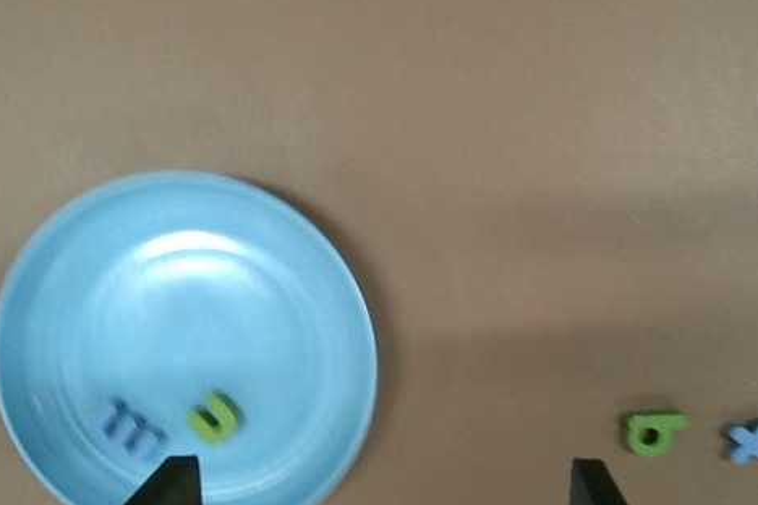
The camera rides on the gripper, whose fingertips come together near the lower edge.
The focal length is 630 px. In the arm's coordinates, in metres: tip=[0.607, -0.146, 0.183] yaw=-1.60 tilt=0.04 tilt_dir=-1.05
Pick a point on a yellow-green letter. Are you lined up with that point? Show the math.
Yellow-green letter: pixel (216, 418)
Spot straight below the gripper: (396, 344)
Gap right in the image ≈ -0.101 m
Gap up in the image ≈ -0.038 m
Image right, in the arm's axes = (cos(yaw), sin(yaw)) = (cos(-1.60), sin(-1.60)) = (-0.029, -1.000)
Image up, in the arm's axes = (-sin(yaw), cos(yaw)) = (1.000, -0.029)
Move = gap right × image right + gap up × image up = -0.101 × (-0.029, -1.000) + (-0.038) × (1.000, -0.029) = (-0.035, 0.102) m
Target = tip + move = (0.607, -0.146) + (-0.035, 0.102) = (0.572, -0.044) m
Length of the move = √((-0.035)² + 0.102²) = 0.108 m
Lined up (within 0.02 m)? 0.108 ≥ 0.02, so no
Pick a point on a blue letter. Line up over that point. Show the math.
Blue letter: pixel (132, 426)
Spot straight below the gripper: (396, 344)
Gap right in the image ≈ -0.147 m
Gap up in the image ≈ -0.040 m
Image right, in the arm's axes = (cos(yaw), sin(yaw)) = (cos(-1.60), sin(-1.60)) = (-0.029, -1.000)
Image up, in the arm's axes = (-sin(yaw), cos(yaw)) = (1.000, -0.029)
Move = gap right × image right + gap up × image up = -0.147 × (-0.029, -1.000) + (-0.040) × (1.000, -0.029) = (-0.036, 0.148) m
Target = tip + move = (0.607, -0.146) + (-0.036, 0.148) = (0.571, 0.002) m
Length of the move = √((-0.036)² + 0.148²) = 0.152 m
Already lined up (within 0.02 m)? 0.152 ≥ 0.02, so no
